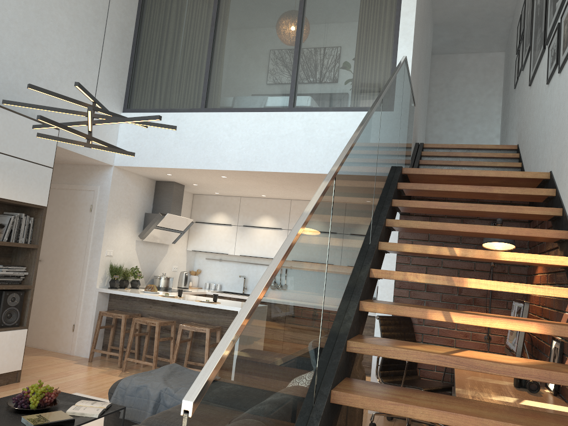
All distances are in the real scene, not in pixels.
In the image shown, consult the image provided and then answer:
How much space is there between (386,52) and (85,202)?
4.13 meters

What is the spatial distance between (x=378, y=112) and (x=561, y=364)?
165cm

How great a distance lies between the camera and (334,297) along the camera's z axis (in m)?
2.18

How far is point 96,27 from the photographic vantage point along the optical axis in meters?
5.82

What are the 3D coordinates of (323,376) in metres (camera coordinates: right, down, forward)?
(0.16, 0.69, 2.06)

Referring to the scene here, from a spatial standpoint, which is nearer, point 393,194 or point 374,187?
point 374,187

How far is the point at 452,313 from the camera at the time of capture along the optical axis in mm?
2383

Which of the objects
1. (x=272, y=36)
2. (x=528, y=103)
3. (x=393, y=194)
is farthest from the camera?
(x=272, y=36)

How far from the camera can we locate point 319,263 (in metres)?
1.89

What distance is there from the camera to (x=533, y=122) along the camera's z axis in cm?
478

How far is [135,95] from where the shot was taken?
6.37 meters

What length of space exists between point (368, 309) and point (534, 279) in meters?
2.39

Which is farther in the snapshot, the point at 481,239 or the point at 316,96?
the point at 316,96

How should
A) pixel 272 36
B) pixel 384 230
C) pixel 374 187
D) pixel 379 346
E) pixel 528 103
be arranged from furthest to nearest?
pixel 272 36
pixel 528 103
pixel 384 230
pixel 374 187
pixel 379 346

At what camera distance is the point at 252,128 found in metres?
5.72

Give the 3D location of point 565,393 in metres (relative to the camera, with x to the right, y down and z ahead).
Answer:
(1.64, 1.05, 2.86)

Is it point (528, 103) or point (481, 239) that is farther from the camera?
point (528, 103)

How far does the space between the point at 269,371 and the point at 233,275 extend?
267 inches

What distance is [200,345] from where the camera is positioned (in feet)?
19.0

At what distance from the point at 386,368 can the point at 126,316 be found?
10.1 ft

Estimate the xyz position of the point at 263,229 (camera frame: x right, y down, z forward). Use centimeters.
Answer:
(-32, 27, 774)

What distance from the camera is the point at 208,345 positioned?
17.5ft

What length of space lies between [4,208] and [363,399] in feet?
13.8
